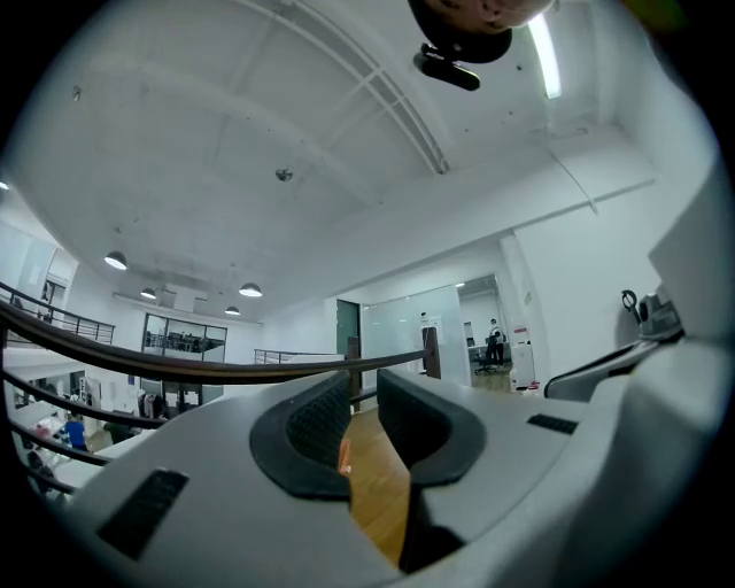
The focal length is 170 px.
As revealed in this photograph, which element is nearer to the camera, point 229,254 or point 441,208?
point 441,208

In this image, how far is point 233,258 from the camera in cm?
363.0

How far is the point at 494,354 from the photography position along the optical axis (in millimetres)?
4240

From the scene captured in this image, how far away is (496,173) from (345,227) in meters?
2.597

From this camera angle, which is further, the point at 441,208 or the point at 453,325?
the point at 453,325

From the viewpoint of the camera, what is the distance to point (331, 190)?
2.479 metres

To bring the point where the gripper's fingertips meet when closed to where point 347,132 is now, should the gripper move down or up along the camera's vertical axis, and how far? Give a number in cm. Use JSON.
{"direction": "up", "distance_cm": 196.8}

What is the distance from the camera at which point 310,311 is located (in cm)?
417.5

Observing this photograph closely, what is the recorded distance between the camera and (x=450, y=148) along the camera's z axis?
5.576 ft

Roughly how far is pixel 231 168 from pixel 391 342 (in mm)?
4710

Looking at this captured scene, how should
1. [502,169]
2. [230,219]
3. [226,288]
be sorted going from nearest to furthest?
[502,169], [230,219], [226,288]

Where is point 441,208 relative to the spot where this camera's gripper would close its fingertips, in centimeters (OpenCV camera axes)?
(98.1, -114.0, 193.3)

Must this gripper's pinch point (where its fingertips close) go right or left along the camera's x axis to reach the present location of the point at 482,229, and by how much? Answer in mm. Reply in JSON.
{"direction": "right", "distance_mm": 1297}

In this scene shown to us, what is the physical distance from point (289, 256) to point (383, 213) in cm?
257.0

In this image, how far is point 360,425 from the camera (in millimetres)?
639

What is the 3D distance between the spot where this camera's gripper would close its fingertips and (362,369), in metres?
0.907

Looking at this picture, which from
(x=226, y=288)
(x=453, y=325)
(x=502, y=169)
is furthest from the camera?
(x=226, y=288)

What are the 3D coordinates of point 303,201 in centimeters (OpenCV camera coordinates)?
(-105.9, -150.9, 263.1)

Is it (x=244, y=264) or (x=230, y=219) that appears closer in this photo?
(x=230, y=219)

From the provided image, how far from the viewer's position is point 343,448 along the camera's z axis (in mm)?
407

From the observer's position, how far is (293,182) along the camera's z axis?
224.3 cm

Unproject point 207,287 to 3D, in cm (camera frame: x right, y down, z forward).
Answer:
(-509.1, -9.5, 436.2)

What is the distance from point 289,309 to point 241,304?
2.396m

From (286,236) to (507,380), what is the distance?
573.8cm

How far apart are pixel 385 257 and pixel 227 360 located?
6.348 metres

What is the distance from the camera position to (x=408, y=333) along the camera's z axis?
158.47 inches

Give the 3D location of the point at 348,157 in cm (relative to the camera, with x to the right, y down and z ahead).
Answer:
(-24.3, -180.4, 199.3)
